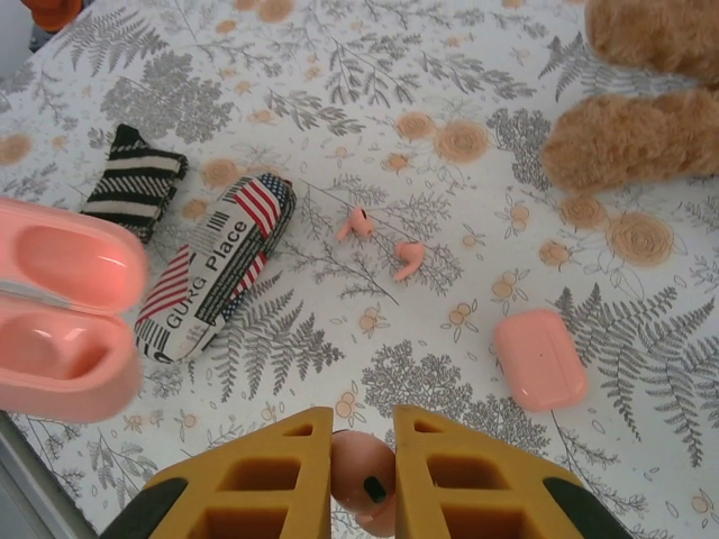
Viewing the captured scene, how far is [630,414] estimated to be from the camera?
0.259 m

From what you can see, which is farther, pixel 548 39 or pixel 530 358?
pixel 548 39

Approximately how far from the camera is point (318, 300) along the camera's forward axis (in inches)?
12.74

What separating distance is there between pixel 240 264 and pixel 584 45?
0.336 m

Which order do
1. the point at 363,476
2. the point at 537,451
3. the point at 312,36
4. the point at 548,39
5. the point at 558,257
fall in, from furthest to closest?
the point at 312,36, the point at 548,39, the point at 558,257, the point at 537,451, the point at 363,476

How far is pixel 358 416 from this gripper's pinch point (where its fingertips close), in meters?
0.203

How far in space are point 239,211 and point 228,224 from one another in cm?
1.2

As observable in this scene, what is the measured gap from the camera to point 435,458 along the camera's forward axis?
7.1cm

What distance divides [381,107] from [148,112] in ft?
0.767

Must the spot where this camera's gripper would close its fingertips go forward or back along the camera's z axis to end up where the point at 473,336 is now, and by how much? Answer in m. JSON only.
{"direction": "forward", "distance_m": 0.200}

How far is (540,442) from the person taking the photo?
0.262 meters

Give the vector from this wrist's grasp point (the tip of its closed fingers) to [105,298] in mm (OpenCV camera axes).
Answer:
(-60, -27, 9)

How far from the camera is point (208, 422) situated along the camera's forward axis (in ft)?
0.994

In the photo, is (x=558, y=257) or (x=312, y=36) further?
(x=312, y=36)

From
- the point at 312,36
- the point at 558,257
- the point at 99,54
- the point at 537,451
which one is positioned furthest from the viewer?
the point at 99,54

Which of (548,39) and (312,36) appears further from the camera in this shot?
(312,36)

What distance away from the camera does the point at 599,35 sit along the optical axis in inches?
10.58

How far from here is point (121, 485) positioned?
0.297 metres

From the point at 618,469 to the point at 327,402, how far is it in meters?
0.176

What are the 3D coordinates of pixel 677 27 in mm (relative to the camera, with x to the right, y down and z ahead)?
(182, -138, 252)

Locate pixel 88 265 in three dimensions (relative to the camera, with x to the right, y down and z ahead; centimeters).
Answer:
(-6.2, -0.1, 9.9)

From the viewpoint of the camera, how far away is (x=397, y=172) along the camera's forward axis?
13.97 inches

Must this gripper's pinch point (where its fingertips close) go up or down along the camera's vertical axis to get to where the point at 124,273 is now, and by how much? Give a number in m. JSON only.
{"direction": "up", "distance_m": 0.033}

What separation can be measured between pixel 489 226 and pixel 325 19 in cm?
28.0

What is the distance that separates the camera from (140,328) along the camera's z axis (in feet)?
1.024

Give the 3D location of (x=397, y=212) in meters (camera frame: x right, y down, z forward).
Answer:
(0.028, -0.043, 0.340)
